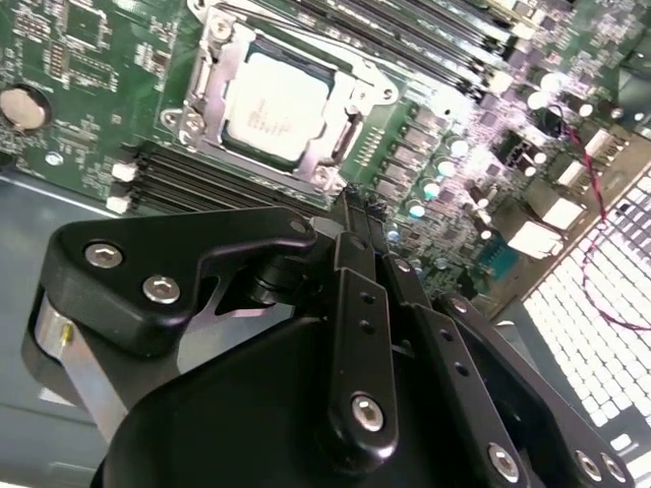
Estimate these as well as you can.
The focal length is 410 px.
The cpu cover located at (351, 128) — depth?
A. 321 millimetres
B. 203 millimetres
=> B
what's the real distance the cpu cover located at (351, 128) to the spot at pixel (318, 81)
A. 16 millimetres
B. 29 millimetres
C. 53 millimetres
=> B
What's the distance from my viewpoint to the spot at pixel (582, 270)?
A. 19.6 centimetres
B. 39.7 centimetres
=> A
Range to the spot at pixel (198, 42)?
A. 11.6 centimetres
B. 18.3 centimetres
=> B
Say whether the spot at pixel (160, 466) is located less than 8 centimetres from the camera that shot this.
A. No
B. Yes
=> B
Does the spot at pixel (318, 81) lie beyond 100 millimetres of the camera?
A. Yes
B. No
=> A
